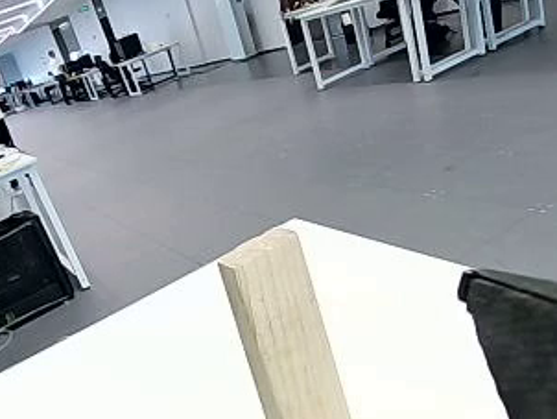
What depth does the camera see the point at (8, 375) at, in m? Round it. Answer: It's about 0.67m away.
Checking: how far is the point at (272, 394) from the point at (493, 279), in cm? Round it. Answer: They're about 13cm apart.
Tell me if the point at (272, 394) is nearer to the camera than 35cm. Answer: yep
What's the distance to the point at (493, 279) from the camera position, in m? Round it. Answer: Depth: 0.09m.
